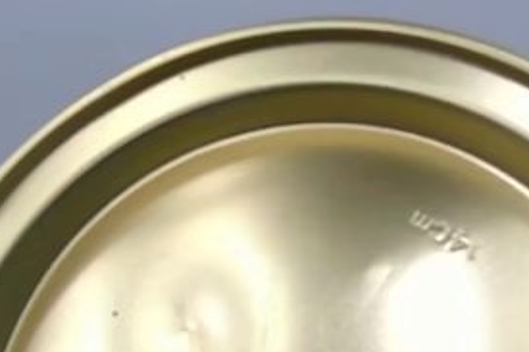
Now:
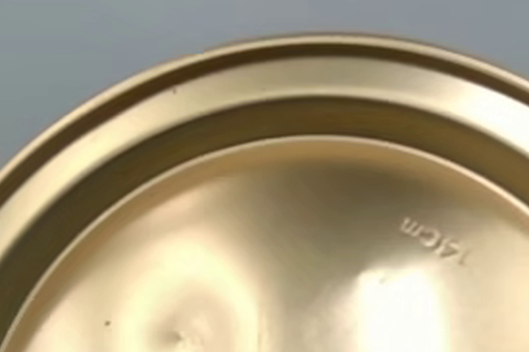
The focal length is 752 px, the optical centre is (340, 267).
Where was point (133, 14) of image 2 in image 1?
out of view
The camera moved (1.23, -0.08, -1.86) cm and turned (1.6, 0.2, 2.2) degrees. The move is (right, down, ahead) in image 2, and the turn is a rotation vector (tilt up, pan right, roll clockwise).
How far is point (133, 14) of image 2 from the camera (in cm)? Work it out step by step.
In image 1: out of view, so can't triangulate
Depth by eye: about 31.5 cm
